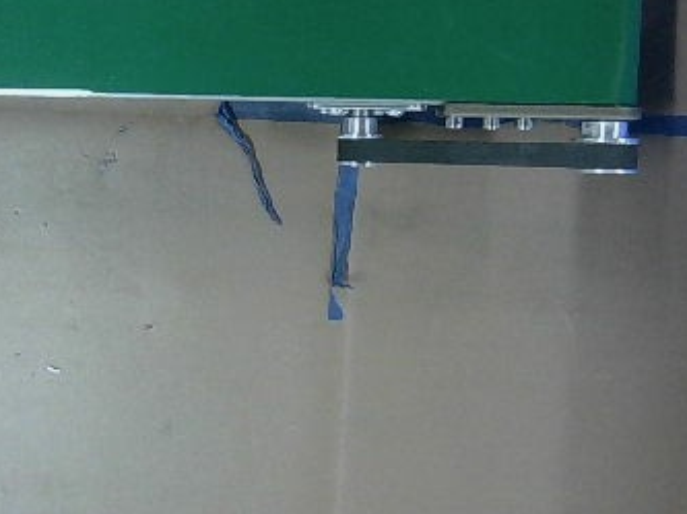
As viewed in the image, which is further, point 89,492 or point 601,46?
point 89,492

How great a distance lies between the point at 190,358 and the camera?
47.5cm

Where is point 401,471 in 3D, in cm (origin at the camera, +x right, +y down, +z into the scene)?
(2.8, 10.7, 48.6)

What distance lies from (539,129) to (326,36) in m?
0.095

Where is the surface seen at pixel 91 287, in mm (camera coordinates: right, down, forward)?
(-125, 16, 468)

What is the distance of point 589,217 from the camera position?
1.557 ft

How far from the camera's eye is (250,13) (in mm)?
388

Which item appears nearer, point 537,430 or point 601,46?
point 601,46

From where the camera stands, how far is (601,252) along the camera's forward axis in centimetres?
47.7

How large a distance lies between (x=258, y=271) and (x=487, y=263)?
0.366 ft

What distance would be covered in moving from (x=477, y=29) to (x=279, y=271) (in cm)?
15.3

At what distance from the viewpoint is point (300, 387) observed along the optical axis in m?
0.479

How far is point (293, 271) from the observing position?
18.57 inches

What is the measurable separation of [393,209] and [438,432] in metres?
0.113

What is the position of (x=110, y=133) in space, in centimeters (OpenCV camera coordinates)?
(-11.4, -6.0, 45.9)

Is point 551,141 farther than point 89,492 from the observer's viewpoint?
No

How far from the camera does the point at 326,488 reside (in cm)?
48.6

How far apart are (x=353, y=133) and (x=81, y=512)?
239mm

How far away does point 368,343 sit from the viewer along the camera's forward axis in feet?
1.567

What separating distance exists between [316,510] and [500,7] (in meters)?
0.259

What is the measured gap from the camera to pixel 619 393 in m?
0.486
